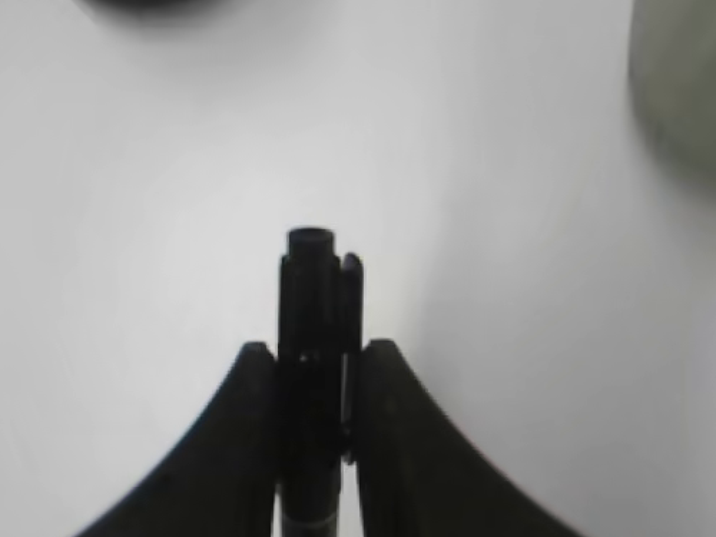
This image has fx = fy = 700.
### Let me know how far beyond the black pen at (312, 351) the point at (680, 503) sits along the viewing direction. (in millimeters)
129 mm

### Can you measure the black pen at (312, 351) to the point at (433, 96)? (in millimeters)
166 mm

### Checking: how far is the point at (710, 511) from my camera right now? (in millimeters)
241 mm

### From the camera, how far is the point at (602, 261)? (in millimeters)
251 mm

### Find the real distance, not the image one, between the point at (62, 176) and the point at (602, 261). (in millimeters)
199 mm

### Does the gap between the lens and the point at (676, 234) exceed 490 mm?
nope

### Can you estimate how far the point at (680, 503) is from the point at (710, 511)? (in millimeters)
10 mm

